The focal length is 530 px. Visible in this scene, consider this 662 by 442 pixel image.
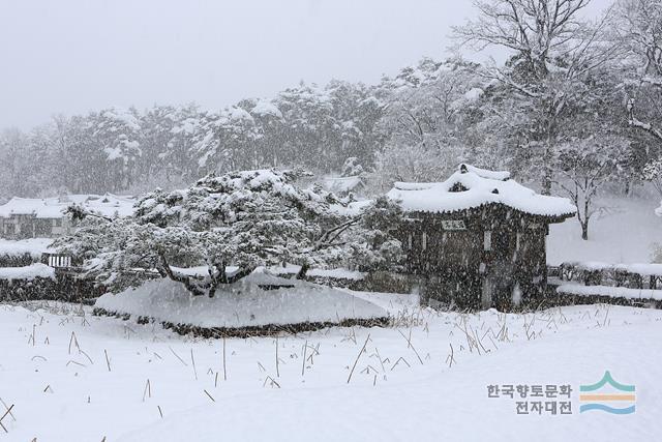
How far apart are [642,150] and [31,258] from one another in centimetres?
2756

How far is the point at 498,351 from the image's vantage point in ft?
19.0

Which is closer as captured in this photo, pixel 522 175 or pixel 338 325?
pixel 338 325

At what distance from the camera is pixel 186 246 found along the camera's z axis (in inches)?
340

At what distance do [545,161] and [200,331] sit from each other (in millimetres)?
20409

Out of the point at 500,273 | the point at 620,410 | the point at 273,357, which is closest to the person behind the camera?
the point at 620,410

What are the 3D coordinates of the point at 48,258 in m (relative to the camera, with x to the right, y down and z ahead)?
(-10.07, 1.33, 19.00)

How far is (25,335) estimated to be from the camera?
7914mm

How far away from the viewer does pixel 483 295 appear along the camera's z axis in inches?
623

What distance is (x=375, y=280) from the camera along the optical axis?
61.6ft

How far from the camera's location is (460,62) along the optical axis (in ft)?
91.1

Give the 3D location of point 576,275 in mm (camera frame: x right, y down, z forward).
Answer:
(7964, 1777, 17297)

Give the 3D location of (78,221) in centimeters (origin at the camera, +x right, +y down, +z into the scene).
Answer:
(-552, 0, 1165)

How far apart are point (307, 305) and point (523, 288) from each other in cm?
952

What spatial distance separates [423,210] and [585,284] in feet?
18.9

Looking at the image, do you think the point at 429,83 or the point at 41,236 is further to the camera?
the point at 41,236

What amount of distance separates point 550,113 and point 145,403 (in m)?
24.7

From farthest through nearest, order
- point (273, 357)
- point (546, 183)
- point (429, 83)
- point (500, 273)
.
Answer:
point (429, 83) → point (546, 183) → point (500, 273) → point (273, 357)

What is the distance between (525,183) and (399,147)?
772 cm

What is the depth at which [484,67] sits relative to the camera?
26531mm

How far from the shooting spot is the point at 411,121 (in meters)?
34.5

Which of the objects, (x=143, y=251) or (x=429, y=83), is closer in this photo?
(x=143, y=251)

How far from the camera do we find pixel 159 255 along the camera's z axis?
29.8ft
